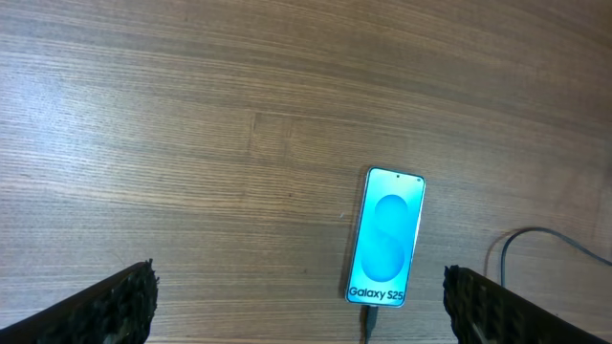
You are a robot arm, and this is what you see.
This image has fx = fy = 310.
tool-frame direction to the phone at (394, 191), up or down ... down
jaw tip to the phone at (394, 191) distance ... 0.26 m
